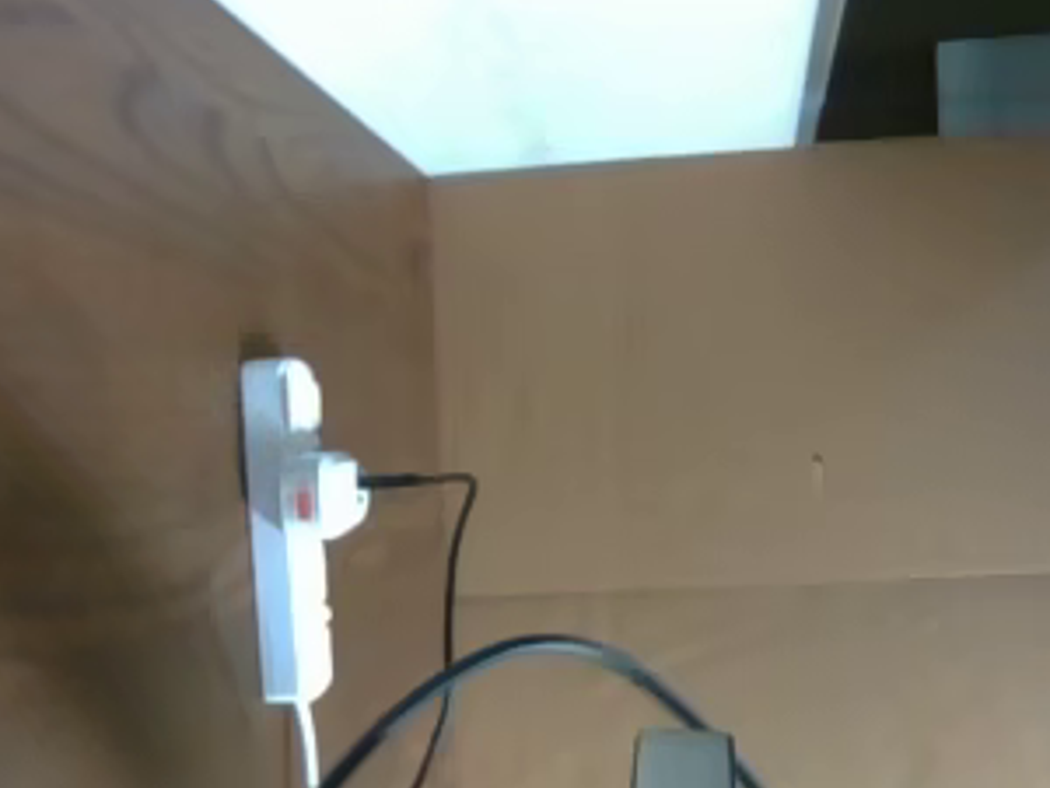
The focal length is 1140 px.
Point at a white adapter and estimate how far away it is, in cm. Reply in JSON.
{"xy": [302, 481], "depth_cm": 65.5}
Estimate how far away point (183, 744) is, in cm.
58.4
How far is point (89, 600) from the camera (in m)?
0.508
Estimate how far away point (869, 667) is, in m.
1.064
